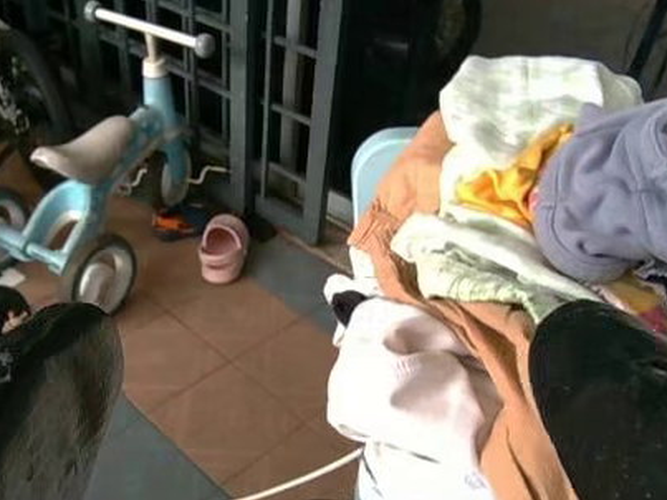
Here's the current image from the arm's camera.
measured depth of the surface at 485,255 - 316 millimetres.
estimated depth of the surface at 472,247 - 321 millimetres.
the surface at 176,353 depth from viewpoint - 1133 millimetres.
Euclidean the surface at 176,353–the surface at 273,9 - 642 millimetres.
depth of the surface at 273,9 - 1240 millimetres.
farther from lens, the surface at 474,404 or the surface at 32,303 - The surface at 32,303.
the surface at 197,171 depth - 1465 millimetres.
